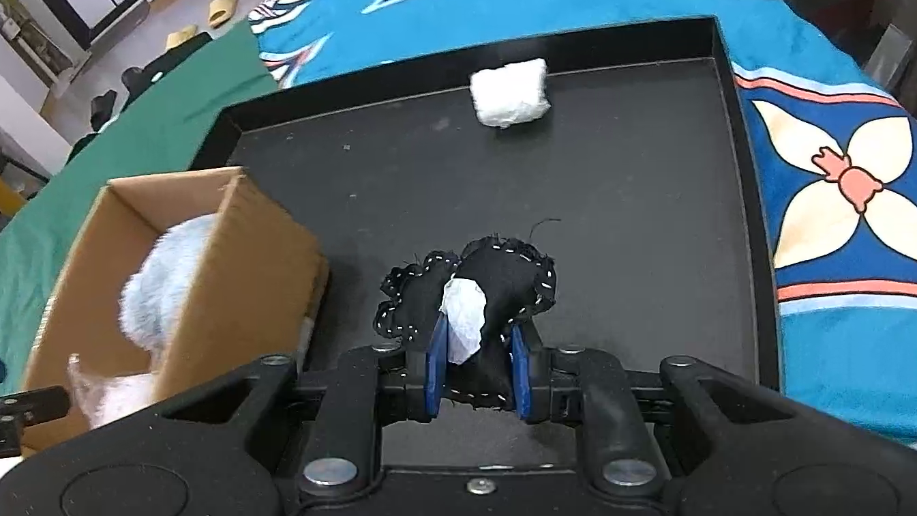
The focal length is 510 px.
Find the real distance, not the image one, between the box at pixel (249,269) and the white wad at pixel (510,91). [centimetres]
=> That's roughly 17.7 centimetres.
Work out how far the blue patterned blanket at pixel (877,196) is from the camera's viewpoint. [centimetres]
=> I'd say 21.3 centimetres.
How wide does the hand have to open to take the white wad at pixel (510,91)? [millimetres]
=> Approximately 45 millimetres.
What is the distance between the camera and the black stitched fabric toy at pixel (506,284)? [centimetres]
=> It's 13.5 centimetres away.
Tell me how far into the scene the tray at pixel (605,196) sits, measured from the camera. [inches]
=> 10.7 inches from the camera.
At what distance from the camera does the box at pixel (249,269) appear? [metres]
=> The box at pixel (249,269) sits about 0.228 metres away.
